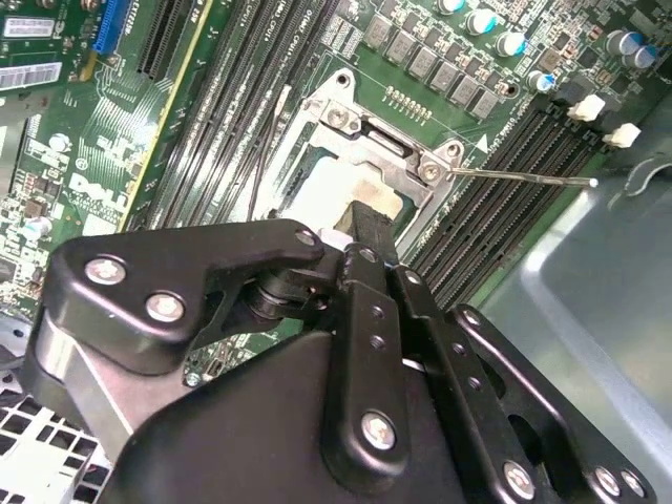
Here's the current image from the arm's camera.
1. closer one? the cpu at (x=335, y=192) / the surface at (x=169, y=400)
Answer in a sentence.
The surface at (x=169, y=400) is closest.
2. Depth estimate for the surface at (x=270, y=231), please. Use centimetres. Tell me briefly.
Roughly 10.8 cm from the viewpoint.
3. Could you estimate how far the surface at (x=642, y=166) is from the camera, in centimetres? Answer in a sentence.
The camera is 17.0 cm from the surface at (x=642, y=166).
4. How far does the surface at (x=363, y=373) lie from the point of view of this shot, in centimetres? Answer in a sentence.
It's 7.3 cm away.
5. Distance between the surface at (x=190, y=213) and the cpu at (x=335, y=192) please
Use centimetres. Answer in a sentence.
The distance is about 6.9 cm.
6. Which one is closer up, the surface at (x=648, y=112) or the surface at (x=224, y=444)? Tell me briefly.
The surface at (x=224, y=444), it seems.
